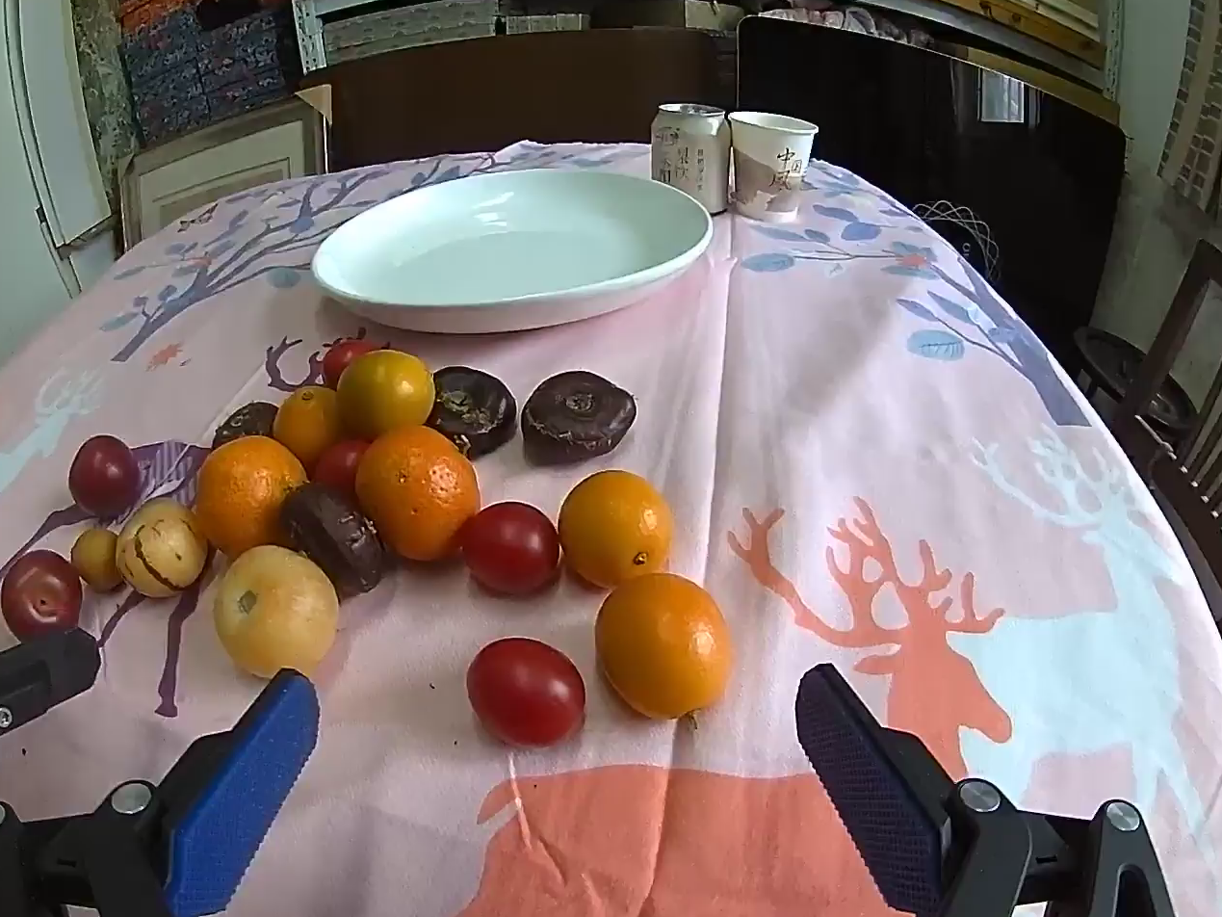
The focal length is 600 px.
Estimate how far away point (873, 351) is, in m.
0.271
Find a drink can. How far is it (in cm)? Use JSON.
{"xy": [688, 133], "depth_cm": 38.4}
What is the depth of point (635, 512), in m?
0.179
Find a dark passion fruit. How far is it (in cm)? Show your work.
Pixel: (575, 416)
Endpoints: (521, 424), (636, 407)
Size in the image = √((636 - 521)² + (424 - 407)²) = 116 px
Actual size ≈ 4.6 cm
Depth = focal length · actual size / size in the image = 600 · 4.6 / 116 = 23.8 cm
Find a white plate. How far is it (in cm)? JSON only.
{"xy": [510, 250], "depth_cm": 38.2}
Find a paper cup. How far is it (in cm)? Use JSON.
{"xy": [773, 146], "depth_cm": 37.0}
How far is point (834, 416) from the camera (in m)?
0.242
